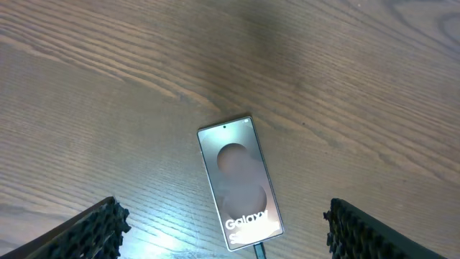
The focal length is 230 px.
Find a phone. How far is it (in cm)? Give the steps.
Position in the image: (240, 183)
Opposite edges: (223, 123), (256, 242)
Apparent span = √((256 − 223)² + (242 − 123)²) = 123 px
True span ≈ 16.2 cm
Depth = focal length × true span / apparent span = 230 × 16.2 / 123 = 30.3 cm
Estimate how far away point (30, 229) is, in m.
0.29
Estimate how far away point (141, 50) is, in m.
0.33
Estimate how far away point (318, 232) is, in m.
0.32
